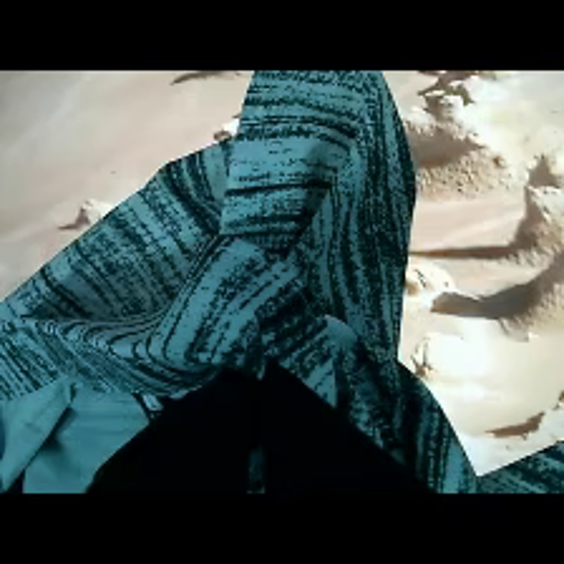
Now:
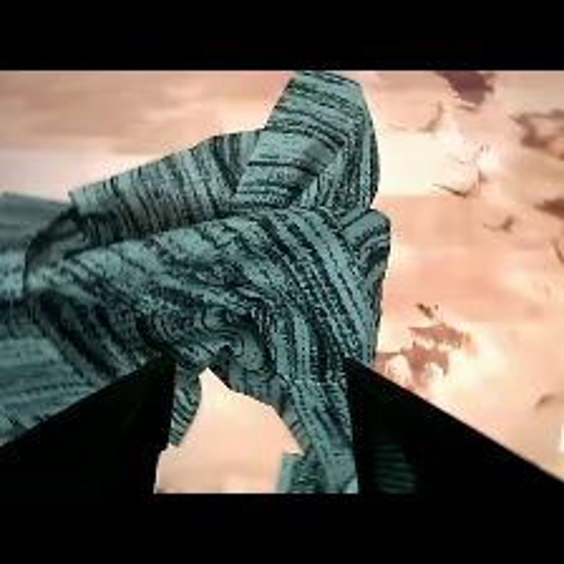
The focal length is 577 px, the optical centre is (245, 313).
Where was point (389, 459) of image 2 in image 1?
on the gripper
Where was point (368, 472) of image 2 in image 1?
on the gripper
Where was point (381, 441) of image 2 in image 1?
on the gripper
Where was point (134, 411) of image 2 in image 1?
on the gripper
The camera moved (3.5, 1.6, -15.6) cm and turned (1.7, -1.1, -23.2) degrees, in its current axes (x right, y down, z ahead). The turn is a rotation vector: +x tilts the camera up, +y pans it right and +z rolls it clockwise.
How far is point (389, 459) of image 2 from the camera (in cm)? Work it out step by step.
In image 1: it moves with the camera, so can't triangulate
Depth: about 12.5 cm
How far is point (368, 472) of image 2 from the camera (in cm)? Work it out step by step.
In image 1: it moves with the camera, so can't triangulate
Depth: about 14.0 cm
